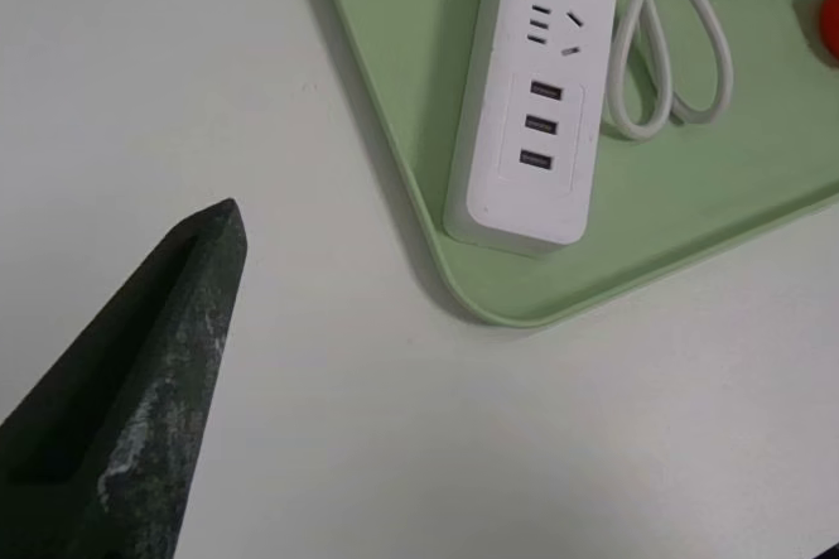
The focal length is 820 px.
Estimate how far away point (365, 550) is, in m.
0.295
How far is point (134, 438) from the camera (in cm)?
8.2
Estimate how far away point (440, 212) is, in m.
0.321
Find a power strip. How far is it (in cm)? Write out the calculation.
Position in the image: (535, 81)
Edge pixels: (480, 13), (611, 34)
Span in the image = √((611 − 480)² + (34 − 13)²) = 133 px
Real span ≈ 5.2 cm
Distance from the camera = focal length × real span / span in the image = 820 × 5.2 / 133 = 32.1 cm
